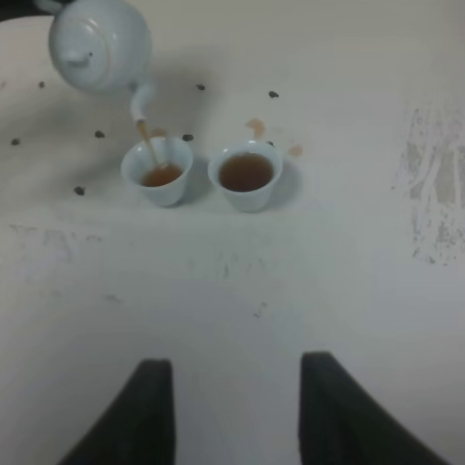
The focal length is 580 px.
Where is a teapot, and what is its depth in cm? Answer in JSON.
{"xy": [99, 38], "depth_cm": 38.3}
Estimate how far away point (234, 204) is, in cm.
46.3
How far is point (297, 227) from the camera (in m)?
0.458
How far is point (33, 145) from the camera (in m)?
0.567
